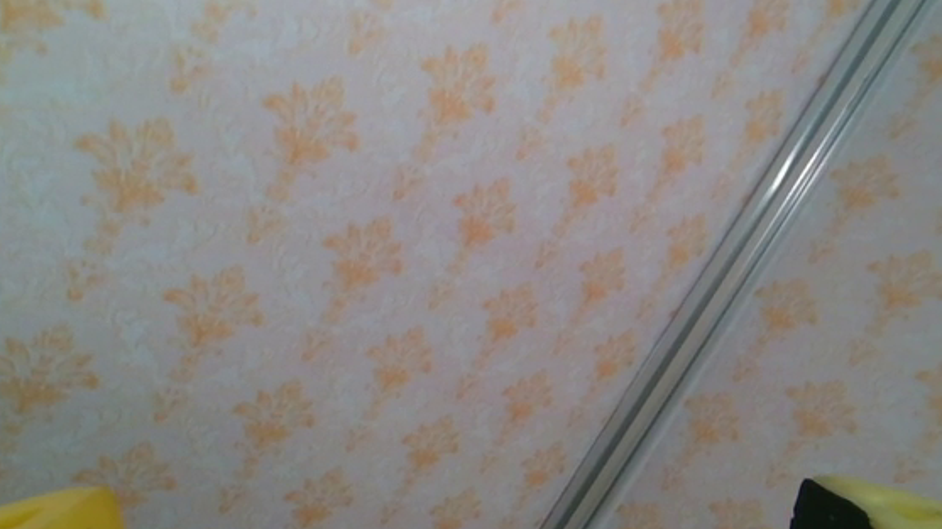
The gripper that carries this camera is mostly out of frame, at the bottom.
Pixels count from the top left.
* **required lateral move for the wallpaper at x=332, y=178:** left
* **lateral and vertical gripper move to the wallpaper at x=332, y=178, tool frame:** left: 0.08 metres / down: 0.05 metres
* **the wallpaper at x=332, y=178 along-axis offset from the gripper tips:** 0.30 metres
